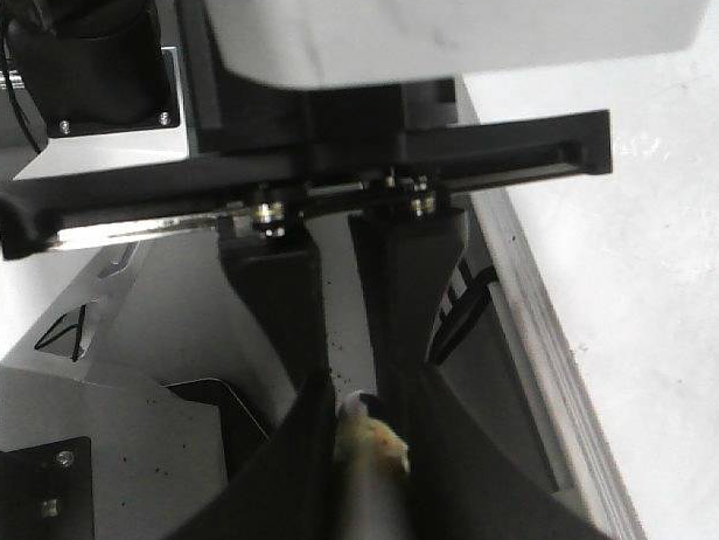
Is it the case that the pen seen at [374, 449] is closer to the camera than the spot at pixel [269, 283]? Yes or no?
yes
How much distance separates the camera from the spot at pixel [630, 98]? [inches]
10.9 in
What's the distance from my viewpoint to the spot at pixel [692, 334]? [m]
0.240 m
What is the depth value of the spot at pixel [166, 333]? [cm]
115.7 cm
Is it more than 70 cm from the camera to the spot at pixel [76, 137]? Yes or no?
no
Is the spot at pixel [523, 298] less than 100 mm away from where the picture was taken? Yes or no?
no
